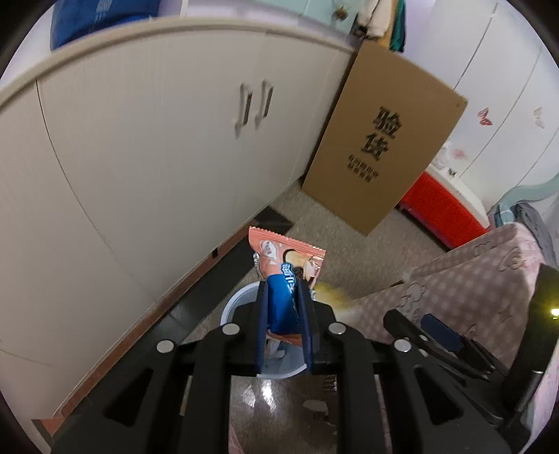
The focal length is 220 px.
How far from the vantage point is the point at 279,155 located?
27.20 inches

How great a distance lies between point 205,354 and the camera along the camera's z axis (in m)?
0.062

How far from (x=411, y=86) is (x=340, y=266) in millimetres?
780

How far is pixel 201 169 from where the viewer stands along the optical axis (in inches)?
16.43

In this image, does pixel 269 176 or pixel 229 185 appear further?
pixel 269 176

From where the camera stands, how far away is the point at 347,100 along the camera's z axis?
2.243ft

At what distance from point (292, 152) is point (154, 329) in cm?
80.8

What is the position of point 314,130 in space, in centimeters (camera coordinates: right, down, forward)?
(13.7, -41.3, 79.0)

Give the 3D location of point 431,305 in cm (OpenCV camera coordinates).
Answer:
(23.9, 11.5, 26.7)

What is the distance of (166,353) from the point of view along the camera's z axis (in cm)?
6.0

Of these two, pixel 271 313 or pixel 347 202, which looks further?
pixel 347 202

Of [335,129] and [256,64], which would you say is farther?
[335,129]

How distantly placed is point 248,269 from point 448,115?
3.096 ft

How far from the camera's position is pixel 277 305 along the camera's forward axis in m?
0.111

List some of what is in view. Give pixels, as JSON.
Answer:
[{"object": "pale blue trash bin", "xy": [232, 309]}]

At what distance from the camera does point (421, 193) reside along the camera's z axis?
3.426ft

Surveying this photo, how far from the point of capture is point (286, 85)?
0.441m

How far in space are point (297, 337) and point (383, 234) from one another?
44.46 inches
